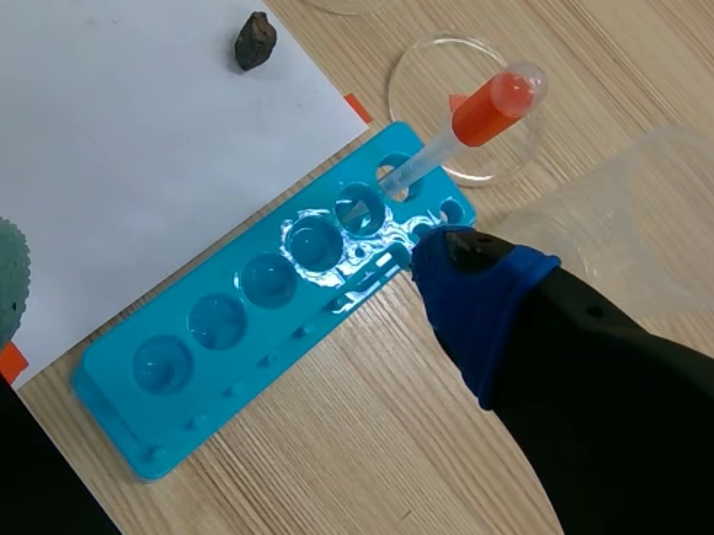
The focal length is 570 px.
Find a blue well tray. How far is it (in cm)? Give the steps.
Location: (150, 367)
Opposite edges: (228, 244), (309, 346)
Apparent size = √((309 − 228)² + (346 − 244)²) = 130 px
True size ≈ 5.8 cm
Depth = focal length × true size / apparent size = 570 × 5.8 / 130 = 25.4 cm
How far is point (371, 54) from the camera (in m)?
0.319
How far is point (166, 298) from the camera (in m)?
0.238
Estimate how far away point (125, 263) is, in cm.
25.6
